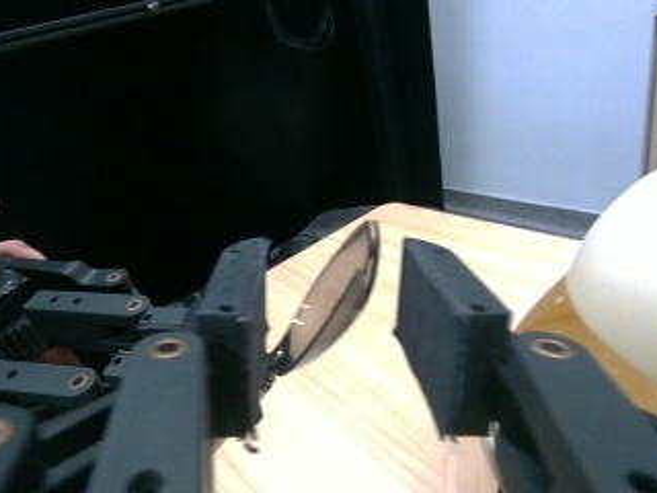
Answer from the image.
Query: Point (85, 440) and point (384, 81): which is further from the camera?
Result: point (384, 81)
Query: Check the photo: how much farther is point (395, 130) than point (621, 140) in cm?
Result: 34 cm
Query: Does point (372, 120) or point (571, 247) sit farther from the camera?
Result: point (372, 120)
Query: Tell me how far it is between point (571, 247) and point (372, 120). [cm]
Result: 127 cm
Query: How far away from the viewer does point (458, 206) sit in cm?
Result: 180 cm
